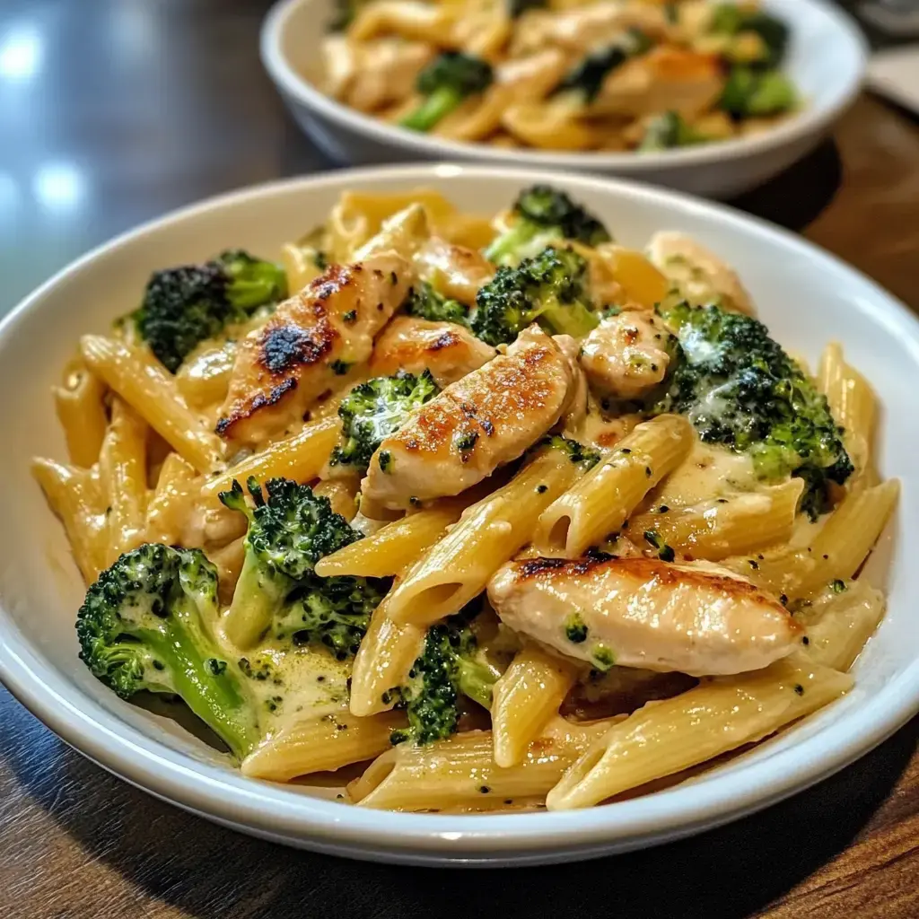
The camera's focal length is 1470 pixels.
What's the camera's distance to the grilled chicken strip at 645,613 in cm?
25.9 centimeters
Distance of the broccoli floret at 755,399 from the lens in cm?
30.1 centimeters
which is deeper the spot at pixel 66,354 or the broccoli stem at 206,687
the spot at pixel 66,354
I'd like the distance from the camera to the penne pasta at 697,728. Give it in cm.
25.9 centimeters
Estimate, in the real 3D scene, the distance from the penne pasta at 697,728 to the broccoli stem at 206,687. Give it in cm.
8.9 centimeters
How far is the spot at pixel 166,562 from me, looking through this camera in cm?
28.6 centimeters
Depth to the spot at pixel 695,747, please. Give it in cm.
25.8 centimeters
